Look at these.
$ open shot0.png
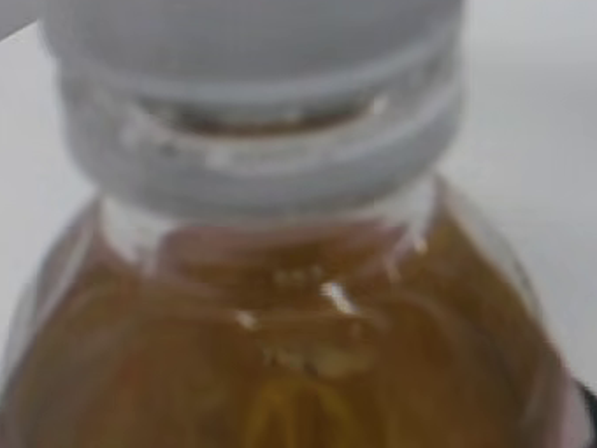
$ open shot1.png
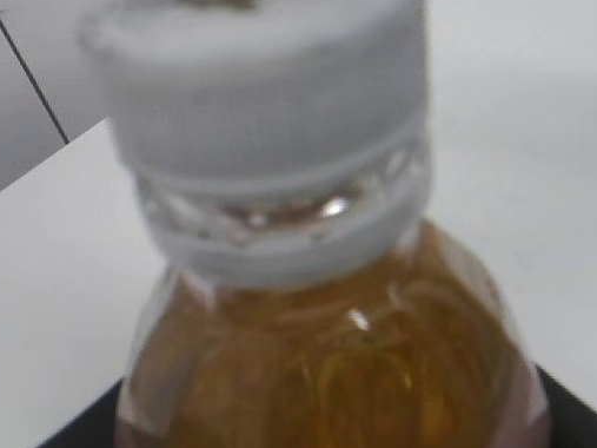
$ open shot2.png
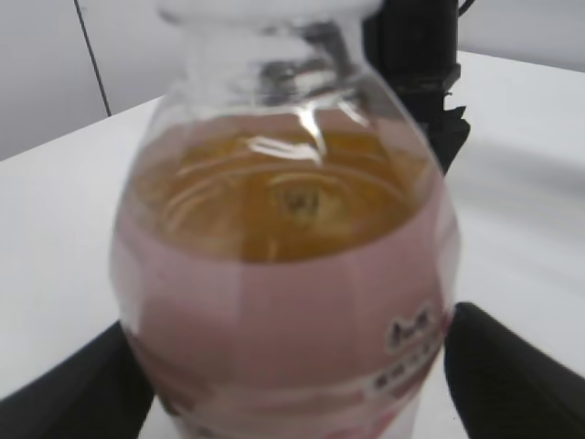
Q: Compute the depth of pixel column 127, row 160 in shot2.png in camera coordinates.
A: 38 cm.
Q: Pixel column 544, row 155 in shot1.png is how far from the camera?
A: 33 cm.
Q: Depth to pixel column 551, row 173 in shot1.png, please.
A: 32 cm.
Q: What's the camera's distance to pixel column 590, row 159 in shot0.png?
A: 36 cm.
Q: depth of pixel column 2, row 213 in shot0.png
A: 37 cm.
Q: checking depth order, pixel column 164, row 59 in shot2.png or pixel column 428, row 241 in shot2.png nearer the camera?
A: Pixel column 428, row 241 in shot2.png.
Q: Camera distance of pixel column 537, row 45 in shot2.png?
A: 54 cm.
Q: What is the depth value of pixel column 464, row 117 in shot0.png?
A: 39 cm.
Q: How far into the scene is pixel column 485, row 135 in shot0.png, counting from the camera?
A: 38 cm.
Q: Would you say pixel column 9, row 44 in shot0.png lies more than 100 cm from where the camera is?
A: No.
